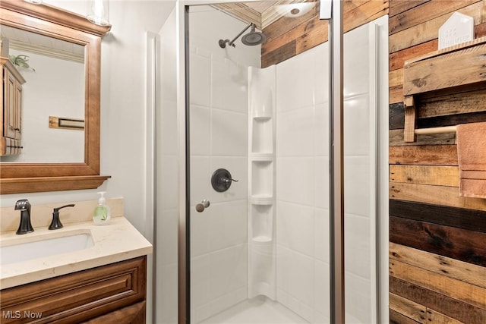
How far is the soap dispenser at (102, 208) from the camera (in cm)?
117.1
